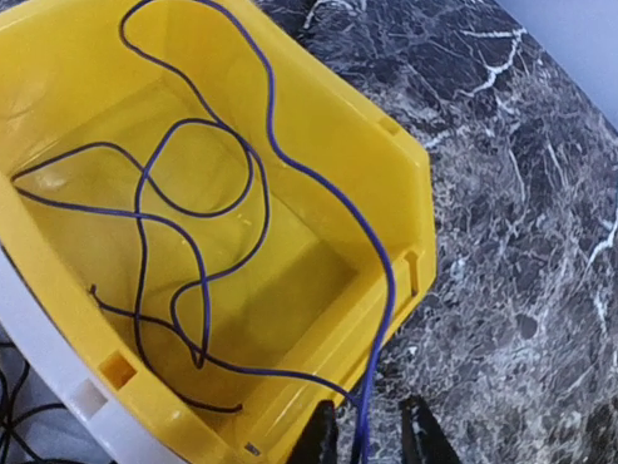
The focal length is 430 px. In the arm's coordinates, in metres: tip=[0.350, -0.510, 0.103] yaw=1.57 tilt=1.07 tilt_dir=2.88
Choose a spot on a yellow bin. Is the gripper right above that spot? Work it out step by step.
Yellow bin: at (404, 198)
Going straight down, the gripper lands at: (315, 422)
Gap right in the picture ≈ 0.021 m
Gap up in the picture ≈ 0.077 m
Picture right, in the arm's axes = (cos(yaw), sin(yaw)) = (cos(1.57), sin(1.57)) = (0.001, 1.000)
Picture up, in the arm's axes = (-sin(yaw), cos(yaw)) = (-1.000, 0.001)
Move = gap right × picture right + gap up × picture up = 0.021 × (0.001, 1.000) + 0.077 × (-1.000, 0.001) = (-0.077, 0.021) m
Target = tip + move = (0.350, -0.510) + (-0.077, 0.021) = (0.273, -0.489) m
Distance to move = √((-0.077)² + 0.021²) = 0.080 m
Lined up (within 0.02 m)? 0.080 ≥ 0.02, so no
